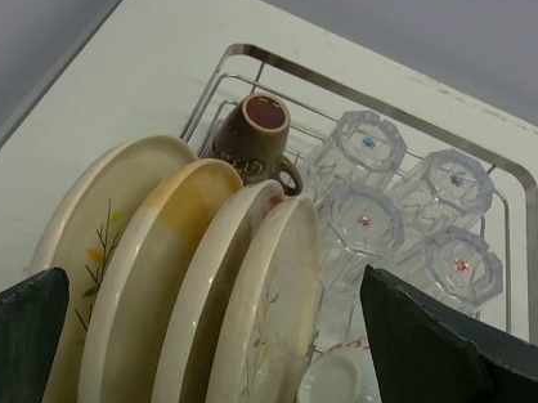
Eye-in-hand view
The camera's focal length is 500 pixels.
**Question:** how far is the round cream plate located at <84, 231> in front of gripper along the direction its pointing
**Answer:** To be level with the round cream plate located at <84, 231>, the gripper must still advance 7.5 centimeters.

**Question:** Determine if the end effector, advanced 20 centimeters along its pointing direction, would still be short of the brown mug. Return a boolean.
**Answer:** true

**Question:** Which direction, left or right, aligns the end effector with the brown mug?
**Answer:** The brown mug is positioned to the gripper's right.

